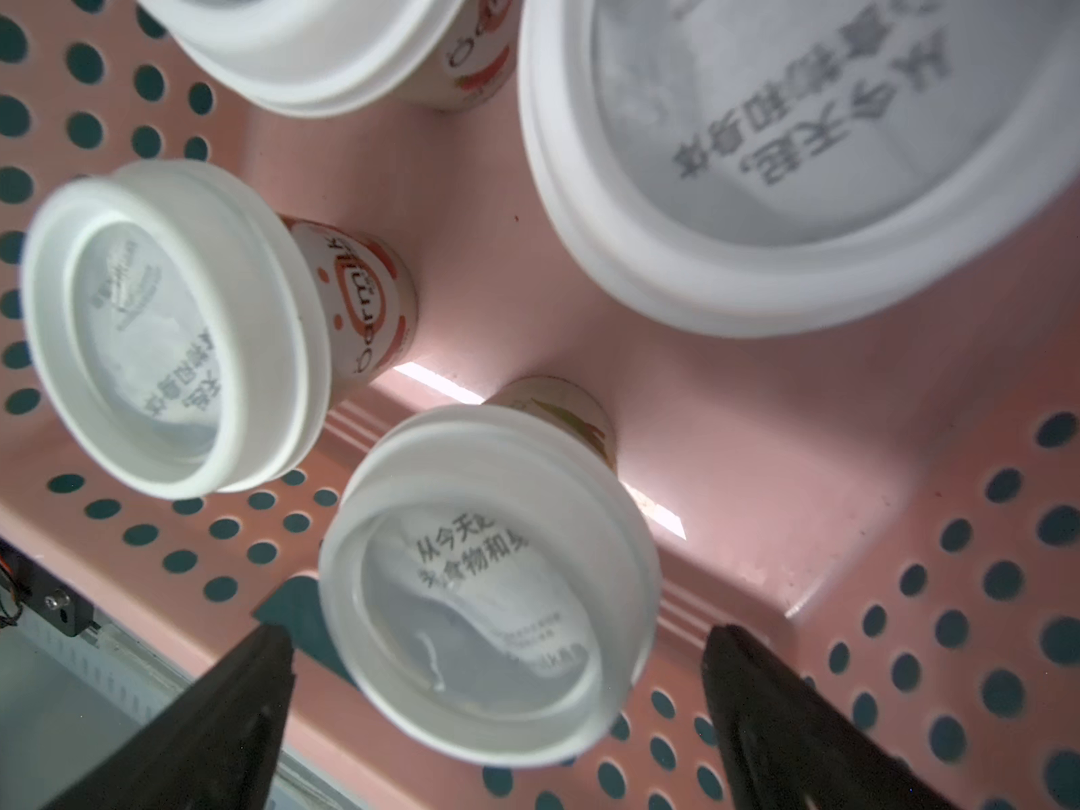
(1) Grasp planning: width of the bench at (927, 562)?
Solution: I can't see the bench here.
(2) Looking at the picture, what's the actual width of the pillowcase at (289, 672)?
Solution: No pillowcase in view, so I can't say.
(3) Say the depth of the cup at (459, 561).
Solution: ~3.4 inches
